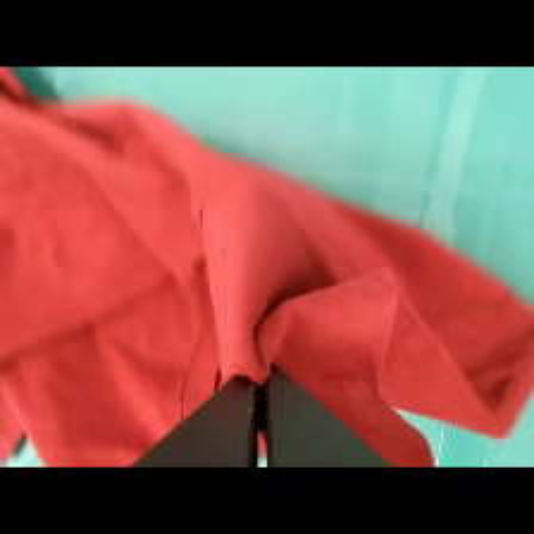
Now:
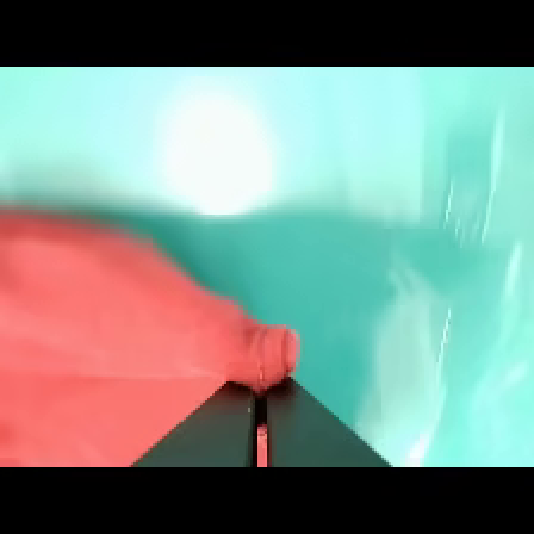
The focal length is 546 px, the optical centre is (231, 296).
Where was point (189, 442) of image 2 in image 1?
on the gripper
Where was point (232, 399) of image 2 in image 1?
on the gripper
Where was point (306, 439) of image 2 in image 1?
on the gripper
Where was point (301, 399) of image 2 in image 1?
on the gripper
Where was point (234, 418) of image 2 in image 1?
on the gripper
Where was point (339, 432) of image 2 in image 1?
on the gripper
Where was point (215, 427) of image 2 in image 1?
on the gripper
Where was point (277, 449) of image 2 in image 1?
on the gripper
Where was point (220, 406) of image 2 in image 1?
on the gripper
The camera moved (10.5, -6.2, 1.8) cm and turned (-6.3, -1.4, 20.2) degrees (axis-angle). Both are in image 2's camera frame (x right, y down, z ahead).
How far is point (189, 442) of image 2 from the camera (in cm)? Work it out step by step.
Match in image 1: it moves with the camera, so can't triangulate
Depth: about 11.3 cm
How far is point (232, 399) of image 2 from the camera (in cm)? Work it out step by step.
Match in image 1: it moves with the camera, so can't triangulate
Depth: about 13.6 cm
